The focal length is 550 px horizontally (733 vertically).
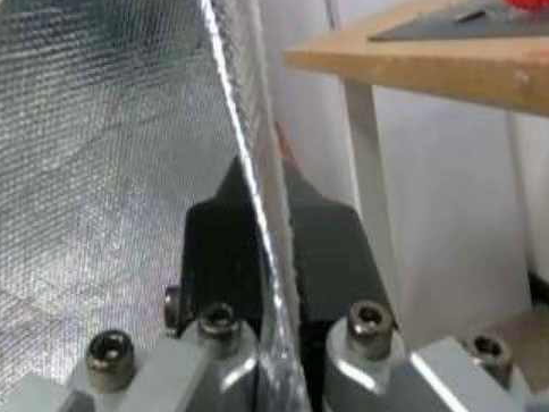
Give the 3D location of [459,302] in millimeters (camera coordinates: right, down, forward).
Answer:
(493, 192, 1552)

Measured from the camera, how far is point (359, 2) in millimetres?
1361

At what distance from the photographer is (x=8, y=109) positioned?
15.8 cm

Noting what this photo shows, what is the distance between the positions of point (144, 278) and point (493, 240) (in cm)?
149.8

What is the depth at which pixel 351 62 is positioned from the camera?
593 millimetres

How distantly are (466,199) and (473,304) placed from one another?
0.222 metres

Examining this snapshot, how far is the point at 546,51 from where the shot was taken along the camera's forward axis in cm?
30.3

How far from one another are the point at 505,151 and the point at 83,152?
4.896ft

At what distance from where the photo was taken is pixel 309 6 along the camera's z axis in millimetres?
1406

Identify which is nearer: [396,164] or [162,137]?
[162,137]

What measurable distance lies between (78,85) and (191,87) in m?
0.035

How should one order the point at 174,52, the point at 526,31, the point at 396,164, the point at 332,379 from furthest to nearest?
the point at 396,164 > the point at 526,31 > the point at 174,52 > the point at 332,379

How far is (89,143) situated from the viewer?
17.1 centimetres

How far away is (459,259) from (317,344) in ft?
4.959

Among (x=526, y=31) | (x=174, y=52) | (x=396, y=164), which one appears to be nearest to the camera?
(x=174, y=52)

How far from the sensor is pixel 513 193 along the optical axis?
153.0cm

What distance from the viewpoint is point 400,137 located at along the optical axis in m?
1.444

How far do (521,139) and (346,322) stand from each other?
1535 millimetres

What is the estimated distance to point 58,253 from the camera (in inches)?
6.85

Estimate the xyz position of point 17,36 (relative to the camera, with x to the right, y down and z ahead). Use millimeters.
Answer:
(-75, -37, 152)

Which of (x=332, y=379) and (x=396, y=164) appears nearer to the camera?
(x=332, y=379)

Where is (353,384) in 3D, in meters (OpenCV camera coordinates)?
(0.013, 0.022, 0.094)

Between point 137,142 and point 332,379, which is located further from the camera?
point 137,142
